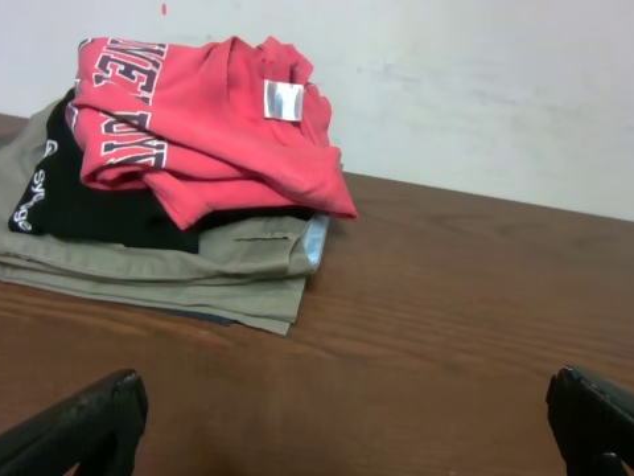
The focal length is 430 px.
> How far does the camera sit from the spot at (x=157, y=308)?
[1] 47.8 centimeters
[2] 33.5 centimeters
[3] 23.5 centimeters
2
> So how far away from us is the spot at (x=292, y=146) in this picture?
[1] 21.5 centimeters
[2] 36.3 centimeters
2
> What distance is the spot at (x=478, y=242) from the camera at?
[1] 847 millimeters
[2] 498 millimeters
2
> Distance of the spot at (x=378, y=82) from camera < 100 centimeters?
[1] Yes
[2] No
1
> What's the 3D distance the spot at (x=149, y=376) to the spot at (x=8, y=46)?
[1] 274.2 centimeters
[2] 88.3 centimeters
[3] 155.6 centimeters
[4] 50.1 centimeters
4
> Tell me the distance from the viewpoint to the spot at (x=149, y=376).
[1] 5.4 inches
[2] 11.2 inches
2
